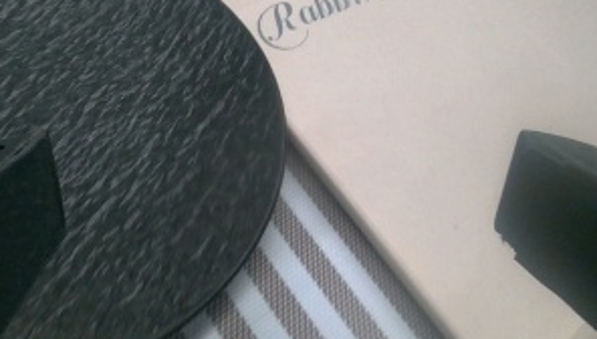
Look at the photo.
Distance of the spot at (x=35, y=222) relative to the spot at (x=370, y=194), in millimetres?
159
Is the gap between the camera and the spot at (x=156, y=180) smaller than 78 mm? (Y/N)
N
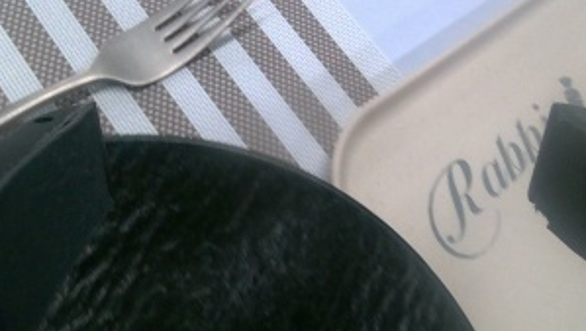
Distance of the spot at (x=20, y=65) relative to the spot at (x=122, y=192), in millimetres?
67
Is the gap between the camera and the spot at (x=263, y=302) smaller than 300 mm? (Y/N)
Y
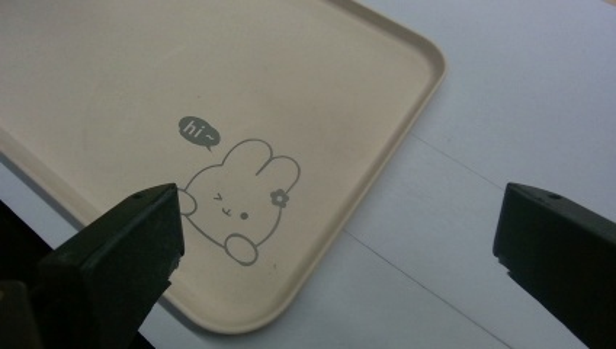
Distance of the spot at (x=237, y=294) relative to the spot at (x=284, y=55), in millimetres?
180
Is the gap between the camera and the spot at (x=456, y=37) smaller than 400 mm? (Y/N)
Y
